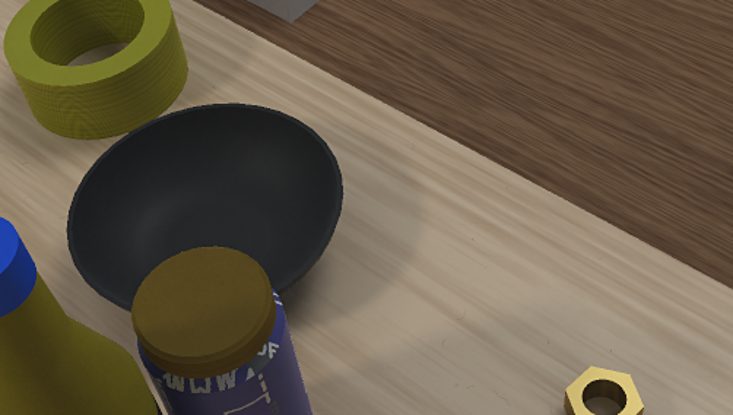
### Can you tell if the jar @ [228, 376] is closer to the camera than the bowl @ [206, 198]?
yes

### Of the two, the surface at [60, 69] and the nut @ [609, 389], which is closest to the camera?
the nut @ [609, 389]

### Guess how far the surface at [427, 120] is from the lens. Roughly is fine. Write numbers in words.
one hundred sixty-five centimetres

### What depth would a depth sensor at the camera report for the surface at [196, 234]? Roughly is fine. Write numbers in words.
sixty-two centimetres

### How far is the surface at [276, 122] from me, looking through this camera? Roughly is fine. Write numbers in words.
sixty-three centimetres

